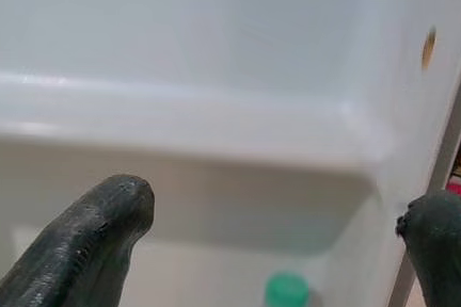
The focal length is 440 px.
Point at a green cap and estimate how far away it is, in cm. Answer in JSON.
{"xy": [286, 293], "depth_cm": 29.3}
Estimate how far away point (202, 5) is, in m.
0.22
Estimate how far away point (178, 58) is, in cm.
23.6
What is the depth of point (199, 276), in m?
0.32
